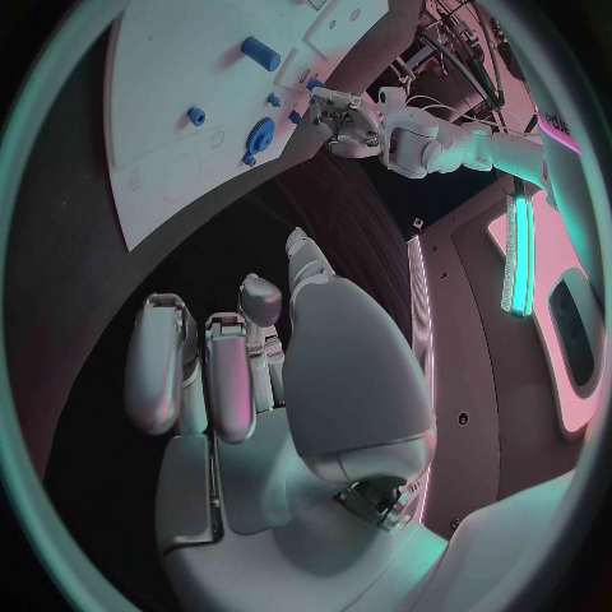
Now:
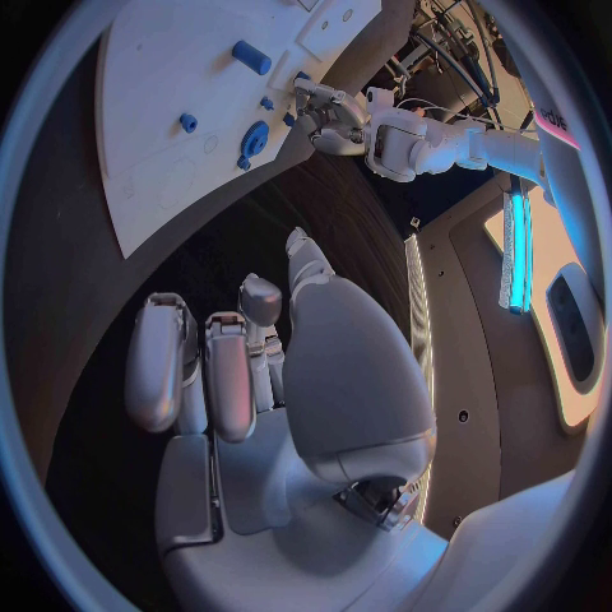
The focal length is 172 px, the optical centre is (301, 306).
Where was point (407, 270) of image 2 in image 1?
[409, 271]
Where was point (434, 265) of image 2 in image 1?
[436, 267]
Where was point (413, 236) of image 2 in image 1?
[416, 237]
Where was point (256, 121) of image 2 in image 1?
[263, 118]
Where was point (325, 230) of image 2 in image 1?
[328, 229]
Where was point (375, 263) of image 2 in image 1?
[377, 263]
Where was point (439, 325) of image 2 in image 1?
[440, 327]
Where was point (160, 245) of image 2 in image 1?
[164, 239]
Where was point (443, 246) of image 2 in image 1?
[445, 248]
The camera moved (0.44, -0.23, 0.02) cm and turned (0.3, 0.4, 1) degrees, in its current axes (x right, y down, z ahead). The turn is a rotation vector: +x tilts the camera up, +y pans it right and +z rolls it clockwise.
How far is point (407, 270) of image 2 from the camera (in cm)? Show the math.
Match in image 1: (409, 271)
Lens distortion: too large to triangulate
Estimated depth ≈ 219.1 cm
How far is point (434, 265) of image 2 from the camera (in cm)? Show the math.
Match in image 1: (436, 267)
Lens distortion: too large to triangulate
Estimated depth ≈ 181.8 cm
